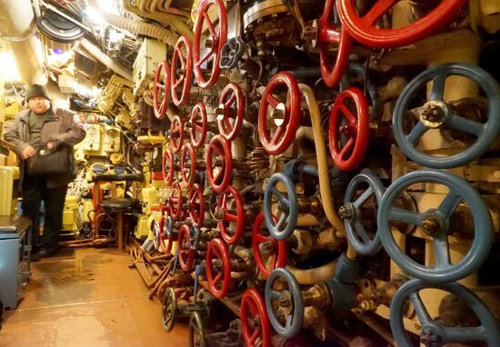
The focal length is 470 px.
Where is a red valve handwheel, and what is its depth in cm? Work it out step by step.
Pixel: (349, 129)
Endpoints: (345, 170), (352, 87)
Span in pixels = √((352 - 345)² + (170 - 87)²) = 83 px
Actual span ≈ 23.4 cm
Distance from the camera = focal length × actual span / span in pixels = 470 × 23.4 / 83 = 132.5 cm
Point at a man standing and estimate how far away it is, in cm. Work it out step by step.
Pixel: (38, 186)
Endpoints: (40, 84), (45, 255)
Span in pixels = √((45 - 40)² + (255 - 84)²) = 171 px
Actual span ≈ 151.0 cm
Distance from the camera = focal length × actual span / span in pixels = 470 × 151.0 / 171 = 415.0 cm
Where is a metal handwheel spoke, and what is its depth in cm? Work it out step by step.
Pixel: (464, 333)
Endpoints: (443, 334), (487, 332)
Span in pixels = √((487 - 443)² + (334 - 332)²) = 44 px
Actual span ≈ 10.2 cm
Distance from the camera = focal length × actual span / span in pixels = 470 × 10.2 / 44 = 109.0 cm
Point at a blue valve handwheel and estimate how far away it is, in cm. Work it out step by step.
Pixel: (439, 225)
Endpoints: (387, 188), (483, 262)
Span in pixels = √((483 - 387)² + (262 - 188)²) = 121 px
Actual span ≈ 27.6 cm
Distance from the camera = focal length × actual span / span in pixels = 470 × 27.6 / 121 = 107.2 cm
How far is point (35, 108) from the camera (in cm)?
410.6
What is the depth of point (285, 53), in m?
1.897
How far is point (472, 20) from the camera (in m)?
1.136
